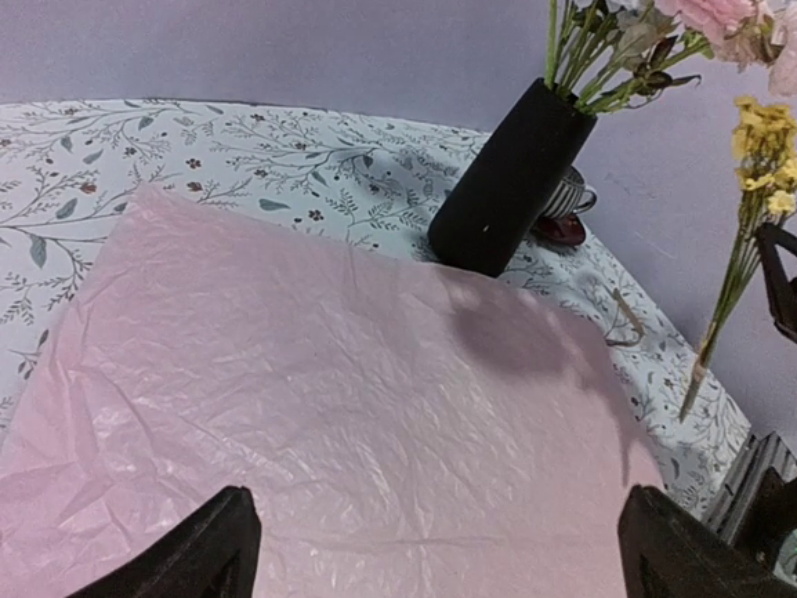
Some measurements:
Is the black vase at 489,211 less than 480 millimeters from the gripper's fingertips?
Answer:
yes
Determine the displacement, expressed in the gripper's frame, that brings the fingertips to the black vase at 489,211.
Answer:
right: 49 millimeters; down: 51 millimeters; forward: 379 millimeters
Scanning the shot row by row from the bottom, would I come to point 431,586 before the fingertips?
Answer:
yes
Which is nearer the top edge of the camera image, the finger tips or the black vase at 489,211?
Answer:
the black vase at 489,211
